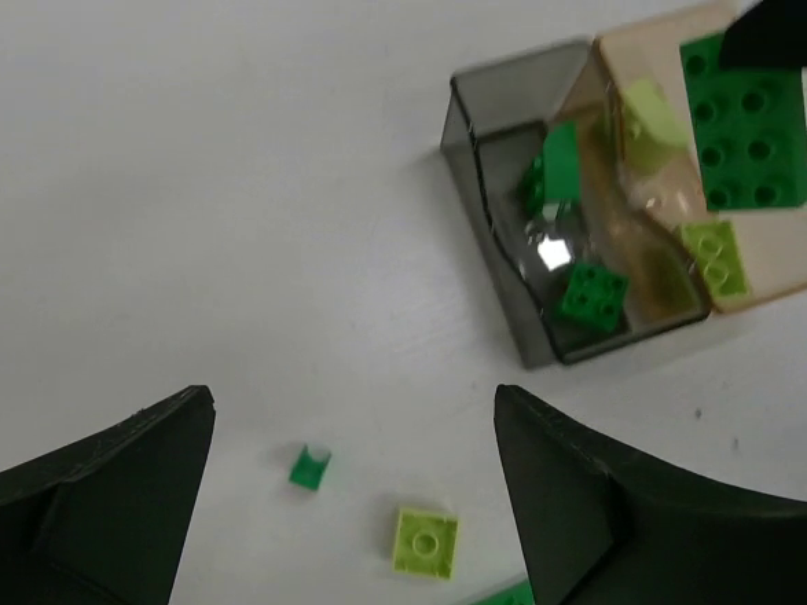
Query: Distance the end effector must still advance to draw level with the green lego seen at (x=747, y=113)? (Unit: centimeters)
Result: approximately 8.8 centimeters
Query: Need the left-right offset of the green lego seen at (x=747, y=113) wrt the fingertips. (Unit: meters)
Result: right 0.132 meters
